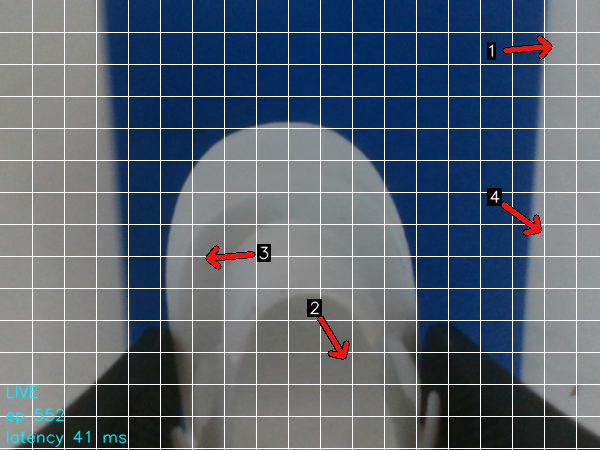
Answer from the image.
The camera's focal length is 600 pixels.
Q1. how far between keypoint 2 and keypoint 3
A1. Around 42 mm

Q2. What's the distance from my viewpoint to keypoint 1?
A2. Around 139 mm

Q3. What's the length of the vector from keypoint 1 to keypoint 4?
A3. Around 43 mm

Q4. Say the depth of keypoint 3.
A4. Around 153 mm

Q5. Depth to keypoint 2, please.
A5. Around 143 mm

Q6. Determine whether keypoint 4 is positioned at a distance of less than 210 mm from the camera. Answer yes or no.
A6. Yes

